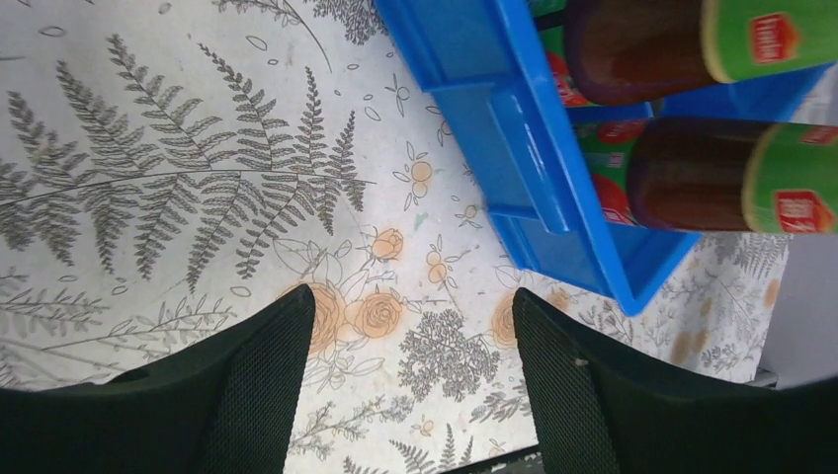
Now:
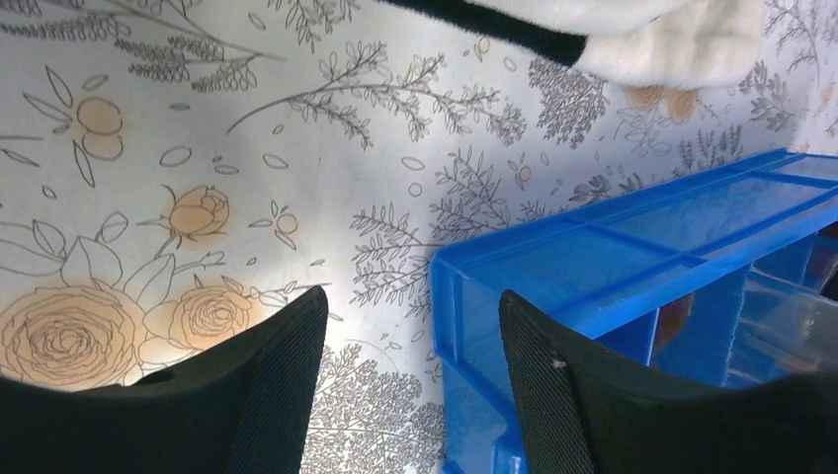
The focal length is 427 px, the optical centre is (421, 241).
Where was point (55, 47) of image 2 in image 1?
out of view
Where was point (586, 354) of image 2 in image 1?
on the gripper
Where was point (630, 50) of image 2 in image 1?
out of view
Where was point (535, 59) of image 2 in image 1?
out of view
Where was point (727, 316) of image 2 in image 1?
out of view
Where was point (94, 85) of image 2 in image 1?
out of view
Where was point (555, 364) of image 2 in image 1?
on the gripper
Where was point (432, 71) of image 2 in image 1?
out of view
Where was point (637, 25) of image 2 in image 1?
out of view
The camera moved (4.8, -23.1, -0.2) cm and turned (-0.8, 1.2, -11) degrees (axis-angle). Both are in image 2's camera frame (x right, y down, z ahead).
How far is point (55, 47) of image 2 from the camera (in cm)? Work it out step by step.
Match in image 1: out of view, so can't triangulate
Depth by eye ≈ 11.2 cm
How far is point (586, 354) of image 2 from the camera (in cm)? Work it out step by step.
Match in image 1: it moves with the camera, so can't triangulate
Depth by eye ≈ 8.9 cm
